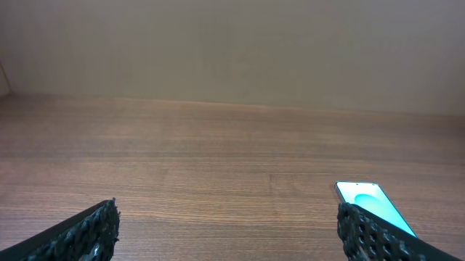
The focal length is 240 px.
teleop check: sideways distance from claw to the phone in centimetres? No need to be exact.
right 20
How far to go forward till I'm level with the phone in centimetres? No need to be exact. Just the number.
20
